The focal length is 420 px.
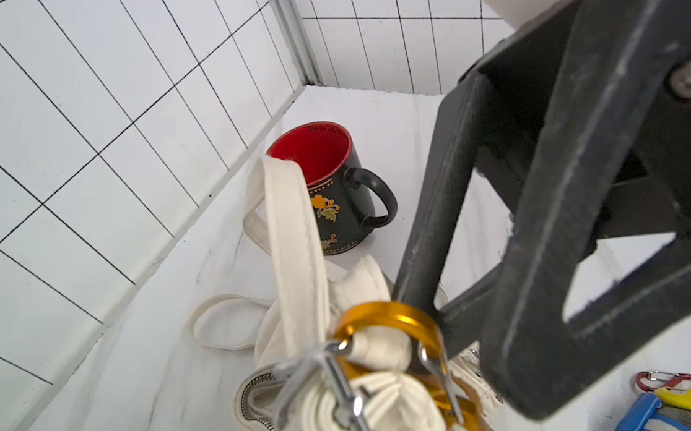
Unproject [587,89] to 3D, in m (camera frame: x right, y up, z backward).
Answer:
(0.042, 0.020, -0.067)

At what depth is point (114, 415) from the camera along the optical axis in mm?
446

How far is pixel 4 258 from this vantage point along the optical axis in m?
0.467

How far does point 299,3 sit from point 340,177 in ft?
1.331

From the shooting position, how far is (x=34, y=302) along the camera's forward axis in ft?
1.623

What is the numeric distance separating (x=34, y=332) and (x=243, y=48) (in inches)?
17.45

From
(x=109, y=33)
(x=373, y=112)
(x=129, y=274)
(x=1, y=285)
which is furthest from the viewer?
(x=373, y=112)

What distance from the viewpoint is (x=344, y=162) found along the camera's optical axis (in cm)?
42.7

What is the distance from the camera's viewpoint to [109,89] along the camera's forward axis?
523mm

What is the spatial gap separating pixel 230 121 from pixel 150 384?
0.372m

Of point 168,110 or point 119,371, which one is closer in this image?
point 119,371

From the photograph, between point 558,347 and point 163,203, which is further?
point 163,203

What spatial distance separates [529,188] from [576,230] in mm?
12

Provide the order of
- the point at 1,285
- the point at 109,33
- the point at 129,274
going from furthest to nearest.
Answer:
1. the point at 129,274
2. the point at 109,33
3. the point at 1,285

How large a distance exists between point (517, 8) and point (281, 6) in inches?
26.71

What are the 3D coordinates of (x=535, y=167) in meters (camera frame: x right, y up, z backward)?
(0.036, 0.009, -0.075)

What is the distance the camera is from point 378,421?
0.077 metres

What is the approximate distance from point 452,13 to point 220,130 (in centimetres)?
38.3

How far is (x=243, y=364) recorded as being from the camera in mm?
441

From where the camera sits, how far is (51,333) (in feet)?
1.681

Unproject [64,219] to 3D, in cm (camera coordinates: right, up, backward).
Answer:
(-30.7, -0.4, -50.6)

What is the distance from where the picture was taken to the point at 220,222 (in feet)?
1.927
